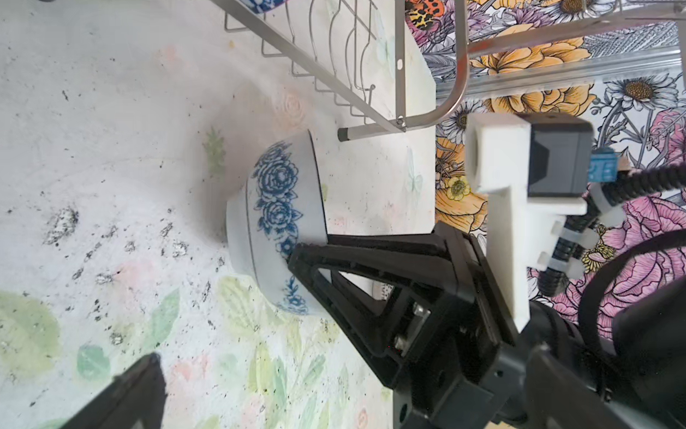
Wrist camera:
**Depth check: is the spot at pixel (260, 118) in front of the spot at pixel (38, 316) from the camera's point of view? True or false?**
false

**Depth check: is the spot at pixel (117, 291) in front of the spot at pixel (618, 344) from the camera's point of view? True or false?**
false

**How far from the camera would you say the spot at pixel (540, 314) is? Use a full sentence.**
The spot at pixel (540, 314) lies at roughly 19.0 centimeters from the camera.

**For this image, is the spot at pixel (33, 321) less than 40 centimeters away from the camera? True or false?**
true

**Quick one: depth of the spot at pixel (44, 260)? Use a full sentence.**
The spot at pixel (44, 260) has a depth from the camera of 17.8 centimeters.

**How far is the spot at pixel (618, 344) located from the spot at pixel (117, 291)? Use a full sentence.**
The direct distance between the spot at pixel (618, 344) and the spot at pixel (117, 291) works out to 25.5 centimeters.

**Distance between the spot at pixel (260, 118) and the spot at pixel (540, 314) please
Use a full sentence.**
Measured point to point, the spot at pixel (260, 118) and the spot at pixel (540, 314) are 24.3 centimeters apart.

